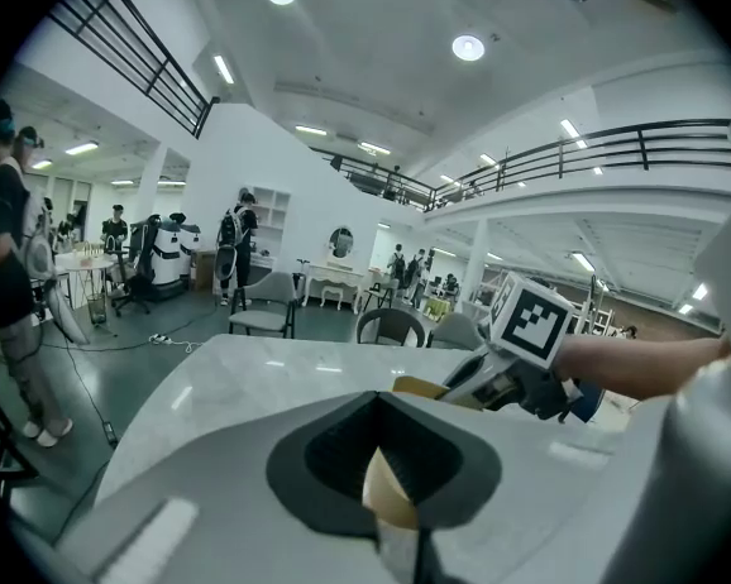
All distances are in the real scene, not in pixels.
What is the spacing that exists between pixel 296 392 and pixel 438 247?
5.585m

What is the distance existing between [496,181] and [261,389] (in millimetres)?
4903

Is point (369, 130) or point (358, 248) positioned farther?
point (369, 130)

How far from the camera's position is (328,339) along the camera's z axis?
226.7 centimetres

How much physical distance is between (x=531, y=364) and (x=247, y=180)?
3.897 metres

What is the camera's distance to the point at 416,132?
16.363 ft

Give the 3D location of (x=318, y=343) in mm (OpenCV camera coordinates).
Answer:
(-164, 176, 635)

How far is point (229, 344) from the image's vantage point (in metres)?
0.486

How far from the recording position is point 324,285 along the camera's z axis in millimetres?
3394

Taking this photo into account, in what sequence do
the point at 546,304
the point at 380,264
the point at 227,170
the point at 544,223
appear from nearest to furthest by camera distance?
the point at 546,304
the point at 544,223
the point at 227,170
the point at 380,264

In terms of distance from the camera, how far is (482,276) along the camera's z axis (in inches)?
126.50

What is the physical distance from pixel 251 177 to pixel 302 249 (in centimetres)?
155.8

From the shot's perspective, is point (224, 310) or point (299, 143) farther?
point (299, 143)

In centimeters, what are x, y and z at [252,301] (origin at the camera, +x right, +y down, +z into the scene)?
(-179.3, 14.1, 279.5)

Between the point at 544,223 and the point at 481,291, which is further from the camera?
the point at 481,291

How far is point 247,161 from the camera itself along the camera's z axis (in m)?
2.643

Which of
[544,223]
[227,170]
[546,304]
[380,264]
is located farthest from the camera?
[380,264]

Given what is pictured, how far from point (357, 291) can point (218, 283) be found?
2301 millimetres

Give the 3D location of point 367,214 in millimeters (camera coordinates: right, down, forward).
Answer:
(29, -1495, 3527)

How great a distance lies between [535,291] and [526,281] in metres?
0.013

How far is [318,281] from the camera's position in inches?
131.48

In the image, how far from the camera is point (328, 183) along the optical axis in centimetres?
314.1

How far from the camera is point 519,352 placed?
0.137m
